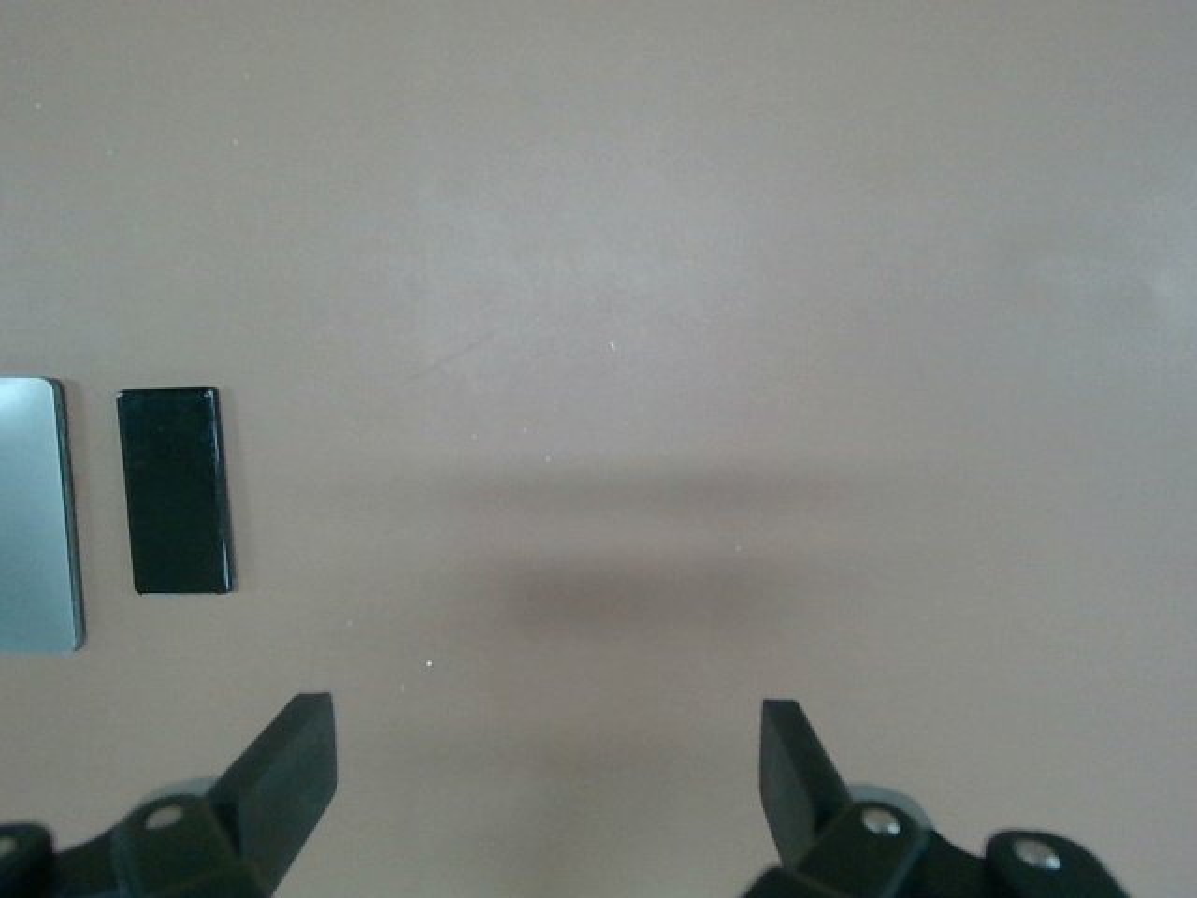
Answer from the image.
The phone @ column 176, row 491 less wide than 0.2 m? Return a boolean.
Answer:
true
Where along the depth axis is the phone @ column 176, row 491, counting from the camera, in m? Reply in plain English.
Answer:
The phone @ column 176, row 491 lies at roughly 0.541 m from the camera.
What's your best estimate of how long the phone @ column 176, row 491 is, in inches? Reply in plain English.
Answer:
Along its longest axis, the phone @ column 176, row 491 measures 6.2 in.
